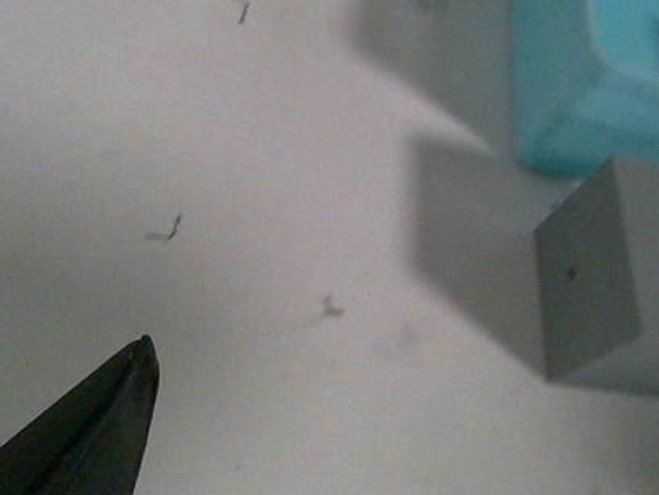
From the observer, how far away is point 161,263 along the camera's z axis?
31.3cm

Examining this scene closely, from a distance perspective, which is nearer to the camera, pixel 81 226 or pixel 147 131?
pixel 81 226

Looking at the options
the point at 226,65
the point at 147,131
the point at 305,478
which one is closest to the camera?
the point at 305,478

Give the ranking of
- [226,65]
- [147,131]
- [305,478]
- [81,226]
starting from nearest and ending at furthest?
[305,478], [81,226], [147,131], [226,65]

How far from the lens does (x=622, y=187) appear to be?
0.286 m

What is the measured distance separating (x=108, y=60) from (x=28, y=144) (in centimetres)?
6.9

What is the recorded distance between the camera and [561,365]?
1.032ft

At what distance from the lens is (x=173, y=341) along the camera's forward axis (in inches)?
11.72

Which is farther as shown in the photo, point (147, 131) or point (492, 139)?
point (492, 139)

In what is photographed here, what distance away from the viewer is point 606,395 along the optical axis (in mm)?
329

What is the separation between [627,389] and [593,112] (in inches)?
5.57

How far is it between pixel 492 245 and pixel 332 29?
17.1 cm

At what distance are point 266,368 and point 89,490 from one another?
0.722 ft

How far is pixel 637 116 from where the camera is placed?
12.50 inches

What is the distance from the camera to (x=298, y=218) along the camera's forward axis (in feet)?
1.115

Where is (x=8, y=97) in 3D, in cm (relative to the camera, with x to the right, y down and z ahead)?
(-16.8, -7.9, 33.7)

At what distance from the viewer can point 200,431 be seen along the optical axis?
283 millimetres

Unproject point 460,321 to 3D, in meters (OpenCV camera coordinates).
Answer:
(0.067, 0.038, 0.331)

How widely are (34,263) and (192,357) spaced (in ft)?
0.280

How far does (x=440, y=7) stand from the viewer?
434 millimetres

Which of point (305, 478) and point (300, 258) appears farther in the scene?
point (300, 258)

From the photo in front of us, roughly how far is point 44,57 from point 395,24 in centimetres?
21.6

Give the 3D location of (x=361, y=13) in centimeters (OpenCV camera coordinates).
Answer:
(2.1, -15.5, 41.7)
